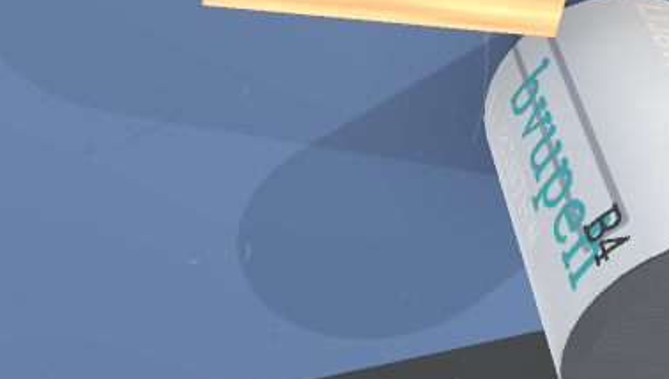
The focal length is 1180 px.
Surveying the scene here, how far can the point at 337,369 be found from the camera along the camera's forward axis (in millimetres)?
423

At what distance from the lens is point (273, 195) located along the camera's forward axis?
369 mm

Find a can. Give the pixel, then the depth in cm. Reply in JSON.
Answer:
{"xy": [664, 229], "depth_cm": 25.6}

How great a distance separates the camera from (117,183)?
361 millimetres

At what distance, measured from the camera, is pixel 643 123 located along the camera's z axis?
28.3cm

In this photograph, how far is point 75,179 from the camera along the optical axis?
1.179 ft

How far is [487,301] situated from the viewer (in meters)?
0.408

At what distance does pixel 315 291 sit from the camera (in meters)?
0.397

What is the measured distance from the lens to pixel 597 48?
12.21 inches
